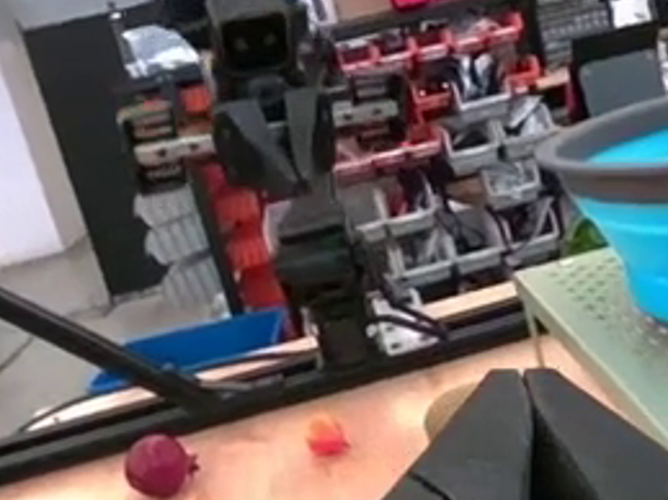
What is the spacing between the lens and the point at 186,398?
2.571 feet

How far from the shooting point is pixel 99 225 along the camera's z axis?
4.686m

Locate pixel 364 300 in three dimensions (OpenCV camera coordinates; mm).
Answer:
(31, 47, 786)

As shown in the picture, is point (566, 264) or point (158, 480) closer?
point (566, 264)

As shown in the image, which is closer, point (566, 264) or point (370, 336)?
point (566, 264)

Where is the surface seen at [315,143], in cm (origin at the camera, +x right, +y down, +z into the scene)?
(-1.0, -6.7, 53.0)

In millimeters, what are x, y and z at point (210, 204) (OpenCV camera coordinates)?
(-398, -147, 2839)

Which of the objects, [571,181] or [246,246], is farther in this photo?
[246,246]

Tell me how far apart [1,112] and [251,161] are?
536.8 centimetres

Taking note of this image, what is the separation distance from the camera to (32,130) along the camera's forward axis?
17.901 feet

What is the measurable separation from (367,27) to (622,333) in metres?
2.069

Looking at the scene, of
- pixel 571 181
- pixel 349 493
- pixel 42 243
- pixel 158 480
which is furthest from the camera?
pixel 42 243

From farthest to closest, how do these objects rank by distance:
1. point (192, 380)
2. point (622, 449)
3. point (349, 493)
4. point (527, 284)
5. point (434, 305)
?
point (434, 305), point (192, 380), point (349, 493), point (527, 284), point (622, 449)

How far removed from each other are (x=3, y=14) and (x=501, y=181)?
4.153 metres

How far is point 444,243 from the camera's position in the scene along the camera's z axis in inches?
97.31

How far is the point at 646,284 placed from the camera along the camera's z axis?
0.315 metres

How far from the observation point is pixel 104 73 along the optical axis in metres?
4.541

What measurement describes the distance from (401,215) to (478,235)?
0.240 metres

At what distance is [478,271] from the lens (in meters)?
2.454

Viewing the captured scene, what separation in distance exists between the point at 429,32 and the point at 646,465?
2.373 meters

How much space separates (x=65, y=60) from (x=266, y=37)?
431.4cm

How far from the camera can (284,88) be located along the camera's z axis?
0.549m

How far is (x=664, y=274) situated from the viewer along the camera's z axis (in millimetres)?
297
